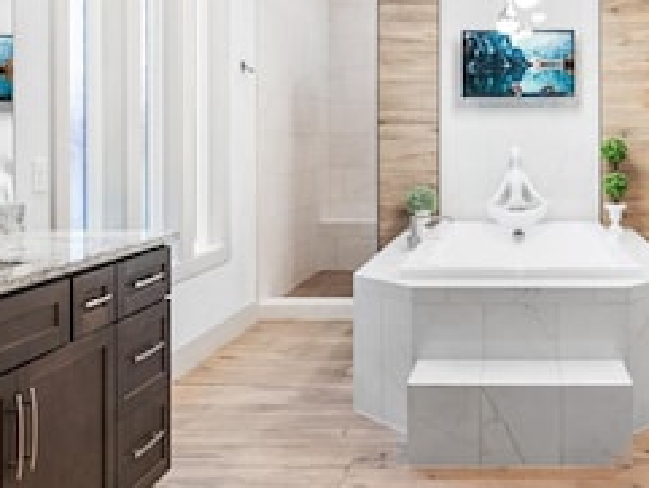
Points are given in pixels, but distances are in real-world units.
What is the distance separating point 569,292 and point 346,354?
1726mm

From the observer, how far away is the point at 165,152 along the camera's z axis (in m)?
4.29

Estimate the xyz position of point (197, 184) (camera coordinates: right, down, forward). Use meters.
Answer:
(-0.67, -0.35, 4.93)

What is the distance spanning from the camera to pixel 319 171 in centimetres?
706

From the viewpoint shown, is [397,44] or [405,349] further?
[397,44]

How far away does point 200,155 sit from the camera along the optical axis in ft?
16.1

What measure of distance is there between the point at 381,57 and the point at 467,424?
303 centimetres

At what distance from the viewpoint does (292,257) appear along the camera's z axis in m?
6.32

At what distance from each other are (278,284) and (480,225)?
153 cm

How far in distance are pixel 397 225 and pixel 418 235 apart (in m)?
0.66

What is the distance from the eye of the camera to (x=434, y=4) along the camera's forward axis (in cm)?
523

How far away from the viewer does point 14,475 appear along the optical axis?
83.1 inches

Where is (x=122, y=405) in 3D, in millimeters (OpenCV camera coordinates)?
(-543, 452, 2608)

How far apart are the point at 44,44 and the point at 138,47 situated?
0.71 m

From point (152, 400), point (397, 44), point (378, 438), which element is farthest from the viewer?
point (397, 44)

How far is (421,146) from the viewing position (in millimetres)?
5342

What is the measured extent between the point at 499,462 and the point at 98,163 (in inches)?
79.0

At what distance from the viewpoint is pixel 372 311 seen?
3.53 meters

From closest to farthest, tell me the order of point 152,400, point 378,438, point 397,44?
point 152,400
point 378,438
point 397,44

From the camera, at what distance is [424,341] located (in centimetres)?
325

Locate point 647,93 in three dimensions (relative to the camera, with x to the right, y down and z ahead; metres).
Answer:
(2.11, -0.98, 4.96)

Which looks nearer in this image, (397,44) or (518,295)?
(518,295)

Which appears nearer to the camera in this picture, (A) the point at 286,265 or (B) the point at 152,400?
(B) the point at 152,400
